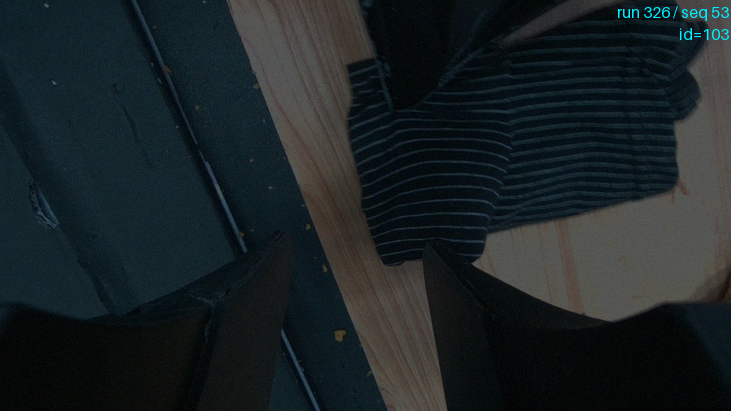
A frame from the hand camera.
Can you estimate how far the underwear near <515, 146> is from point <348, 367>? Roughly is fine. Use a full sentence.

In the real scene, point <348, 367> and the underwear near <515, 146> are separated by 15 centimetres, point to point.

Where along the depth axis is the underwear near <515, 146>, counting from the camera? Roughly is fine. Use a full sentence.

The estimated depth of the underwear near <515, 146> from the camera is 18 centimetres.

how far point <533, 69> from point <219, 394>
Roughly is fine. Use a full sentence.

Point <533, 69> and point <219, 394> sit about 18 centimetres from each other.

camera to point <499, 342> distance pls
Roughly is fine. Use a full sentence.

The depth at point <499, 342> is 7 centimetres.

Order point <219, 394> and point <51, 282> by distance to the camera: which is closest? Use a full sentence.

In the depth comparison of point <219, 394> and point <51, 282>, the closer one is point <219, 394>.

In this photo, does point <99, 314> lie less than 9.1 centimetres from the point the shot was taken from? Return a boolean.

false

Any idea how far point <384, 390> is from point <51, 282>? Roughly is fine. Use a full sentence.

Point <51, 282> lies at a distance from point <384, 390> of about 17 centimetres.

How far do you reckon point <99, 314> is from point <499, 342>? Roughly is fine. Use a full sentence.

The actual distance between point <99, 314> and point <499, 342> is close to 18 centimetres.

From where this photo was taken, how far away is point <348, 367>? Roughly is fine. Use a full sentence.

Point <348, 367> sits 20 centimetres from the camera.

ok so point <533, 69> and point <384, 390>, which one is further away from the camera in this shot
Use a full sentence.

From the camera's viewpoint, the farther of point <533, 69> and point <384, 390> is point <384, 390>.

